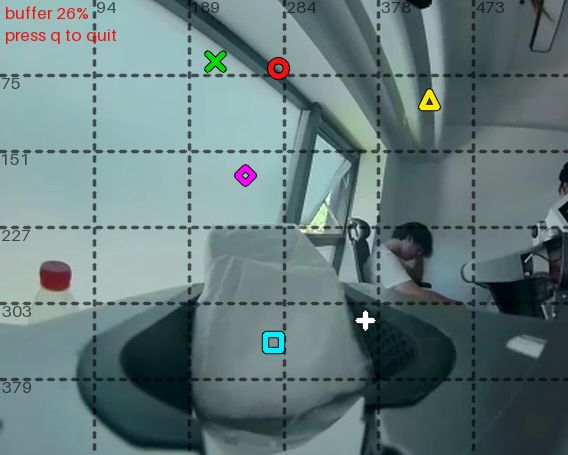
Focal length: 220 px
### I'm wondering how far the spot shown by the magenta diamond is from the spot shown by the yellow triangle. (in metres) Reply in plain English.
In the real scene, the spot shown by the yellow triangle and the spot shown by the magenta diamond are separated by 1.477 m, point to point.

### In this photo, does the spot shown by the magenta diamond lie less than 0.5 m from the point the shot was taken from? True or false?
false

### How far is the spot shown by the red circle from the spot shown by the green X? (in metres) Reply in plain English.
The spot shown by the red circle and the spot shown by the green X sit about 0.332 m from each other.

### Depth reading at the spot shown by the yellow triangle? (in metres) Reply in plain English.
From where the picture was taken, the spot shown by the yellow triangle is about 1.275 m away.

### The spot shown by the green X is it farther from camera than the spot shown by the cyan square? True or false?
true

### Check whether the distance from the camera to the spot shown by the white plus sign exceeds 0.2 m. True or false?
false

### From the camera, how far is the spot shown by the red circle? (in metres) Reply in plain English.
The scene depth at the spot shown by the red circle is 0.891 m.

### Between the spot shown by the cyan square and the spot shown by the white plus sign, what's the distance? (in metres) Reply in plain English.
In the real scene, the spot shown by the cyan square and the spot shown by the white plus sign are separated by 0.041 m, point to point.

